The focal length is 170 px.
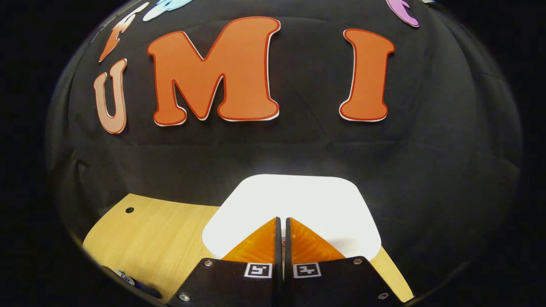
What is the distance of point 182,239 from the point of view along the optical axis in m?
0.391

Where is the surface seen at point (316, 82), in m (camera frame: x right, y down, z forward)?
(0.102, -0.189, 0.338)

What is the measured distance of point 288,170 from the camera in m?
0.471

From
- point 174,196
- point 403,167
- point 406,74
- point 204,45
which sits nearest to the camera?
point 204,45

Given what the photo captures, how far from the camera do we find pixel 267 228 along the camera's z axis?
12.5cm

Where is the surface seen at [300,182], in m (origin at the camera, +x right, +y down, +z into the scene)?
(0.051, 0.062, 0.296)

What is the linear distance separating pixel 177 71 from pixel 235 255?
0.421m

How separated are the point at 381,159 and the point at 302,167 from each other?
0.921 feet

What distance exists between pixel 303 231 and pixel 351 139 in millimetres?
378

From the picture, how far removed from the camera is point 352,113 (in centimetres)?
37.8

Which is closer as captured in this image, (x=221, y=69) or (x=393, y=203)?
(x=221, y=69)

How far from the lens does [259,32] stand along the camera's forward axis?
265 mm

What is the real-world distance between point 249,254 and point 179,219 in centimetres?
56.2

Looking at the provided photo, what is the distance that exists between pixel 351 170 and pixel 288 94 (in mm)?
334

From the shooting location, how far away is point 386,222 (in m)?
0.511

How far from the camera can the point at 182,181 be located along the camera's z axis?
19.69 inches

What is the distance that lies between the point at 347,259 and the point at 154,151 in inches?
22.25

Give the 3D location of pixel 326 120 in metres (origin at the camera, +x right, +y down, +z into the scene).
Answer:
(0.136, -0.095, 0.390)

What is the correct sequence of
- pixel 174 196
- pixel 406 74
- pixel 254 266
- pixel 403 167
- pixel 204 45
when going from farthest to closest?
pixel 174 196 > pixel 403 167 > pixel 406 74 > pixel 204 45 > pixel 254 266

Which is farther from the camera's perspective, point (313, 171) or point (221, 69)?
point (313, 171)

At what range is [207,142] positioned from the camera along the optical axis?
414 millimetres

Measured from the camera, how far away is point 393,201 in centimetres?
49.7

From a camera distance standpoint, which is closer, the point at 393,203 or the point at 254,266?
the point at 254,266
